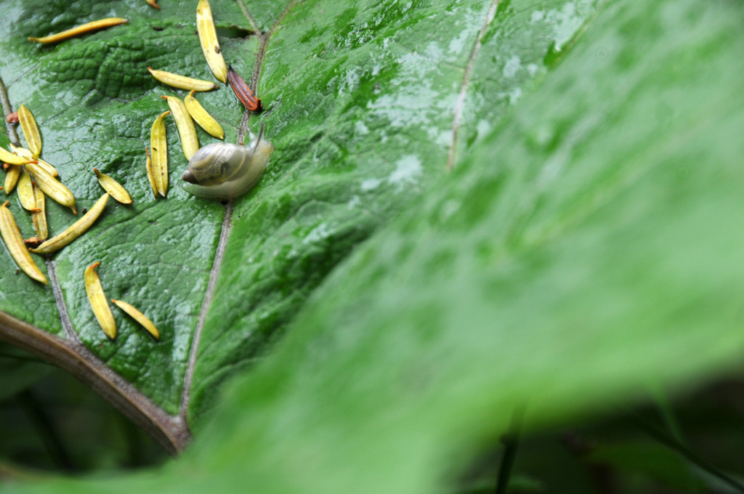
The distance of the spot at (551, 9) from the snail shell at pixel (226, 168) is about 0.05 m.
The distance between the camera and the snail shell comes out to 0.09 m.
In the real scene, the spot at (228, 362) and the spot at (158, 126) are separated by 0.04 m, point to point.
